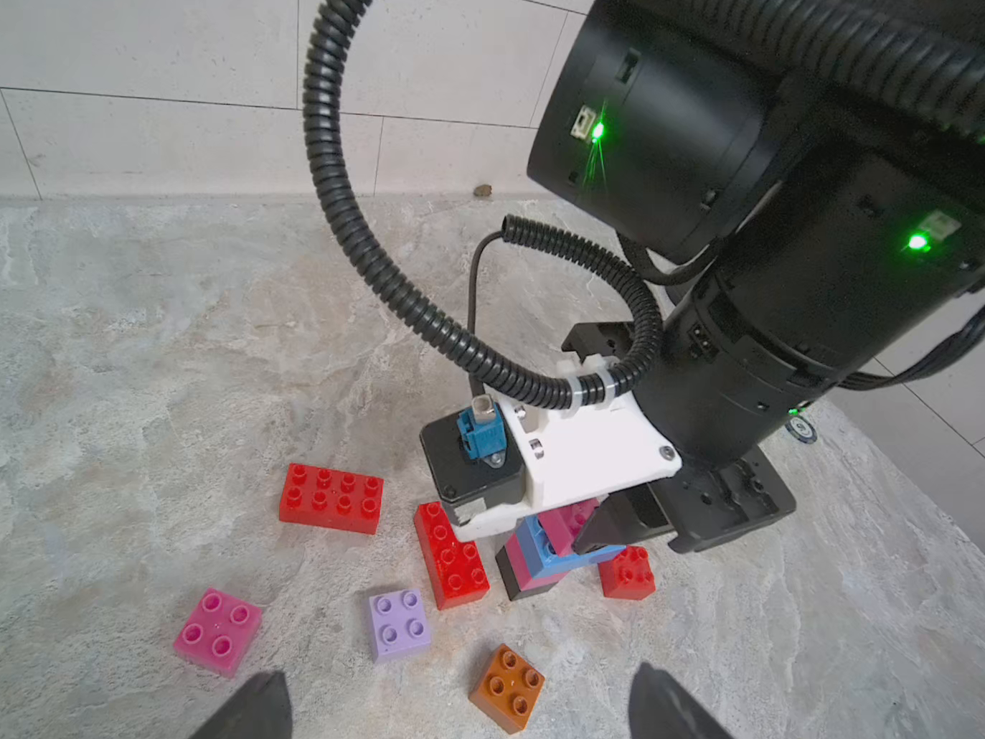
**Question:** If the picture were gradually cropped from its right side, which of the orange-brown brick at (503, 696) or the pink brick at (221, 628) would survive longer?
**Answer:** The pink brick.

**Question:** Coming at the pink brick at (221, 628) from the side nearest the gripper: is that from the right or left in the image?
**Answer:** Right.

